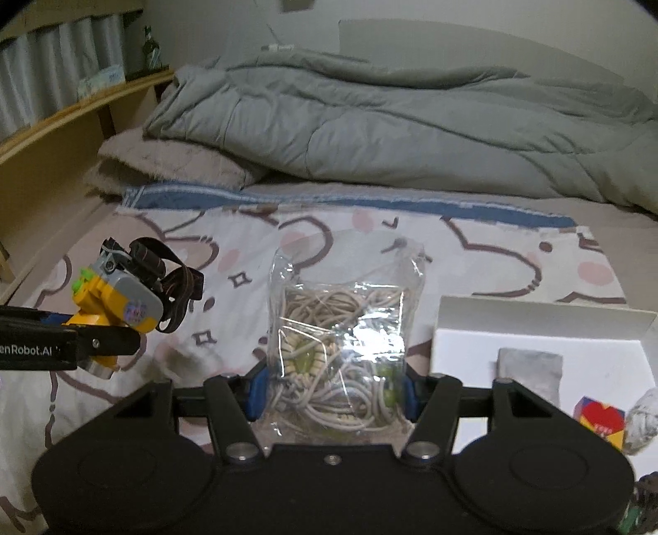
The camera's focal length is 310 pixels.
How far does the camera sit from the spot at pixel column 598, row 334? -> Its depth is about 25.6 cm.
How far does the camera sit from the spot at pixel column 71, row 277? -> Its depth is about 42.5 cm.
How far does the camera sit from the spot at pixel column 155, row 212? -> Its depth is about 56.9 cm.
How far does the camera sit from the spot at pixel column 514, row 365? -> Its depth is about 24.2 cm.
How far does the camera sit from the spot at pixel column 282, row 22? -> Its depth is about 88.2 cm.
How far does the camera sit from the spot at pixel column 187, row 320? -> Its depth is about 36.8 cm.
